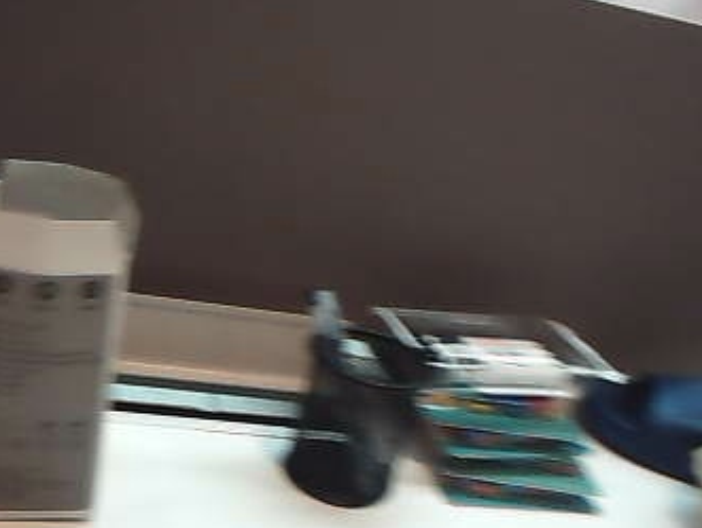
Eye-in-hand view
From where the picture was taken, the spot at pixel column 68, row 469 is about 21.9 inches away.
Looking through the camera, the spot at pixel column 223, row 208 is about 31.1 inches away.
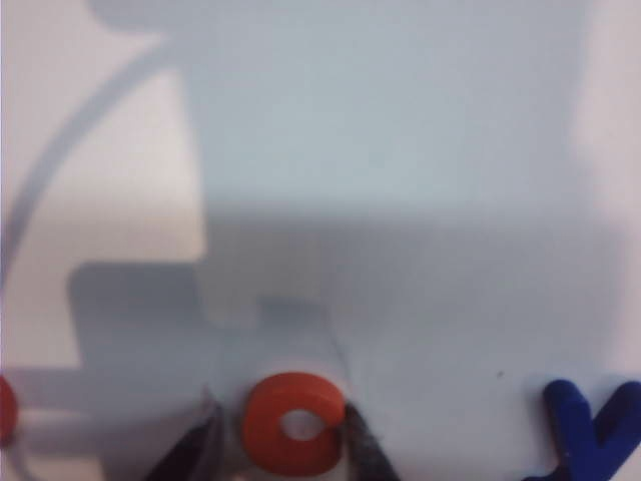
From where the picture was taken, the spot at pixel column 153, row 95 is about 3.2 inches away.
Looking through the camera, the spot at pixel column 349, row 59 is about 3.1 inches away.
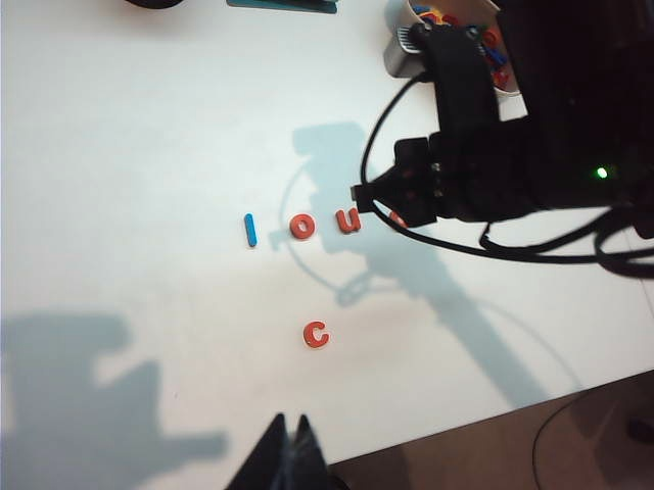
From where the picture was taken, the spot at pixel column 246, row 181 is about 17.9 inches away.
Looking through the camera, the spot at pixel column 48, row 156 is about 15.7 inches away.
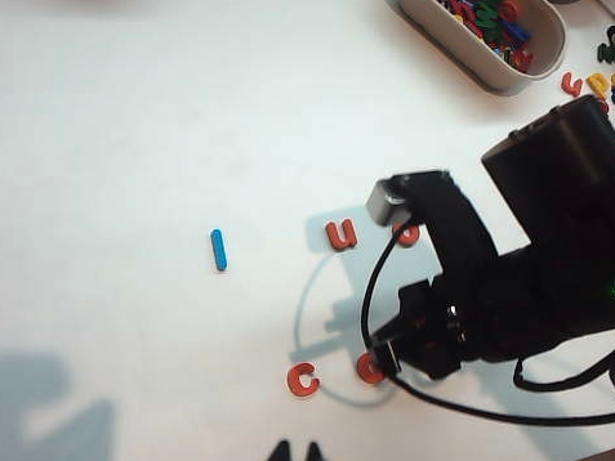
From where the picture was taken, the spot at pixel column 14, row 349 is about 15.5 inches away.
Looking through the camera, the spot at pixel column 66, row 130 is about 17.8 inches away.
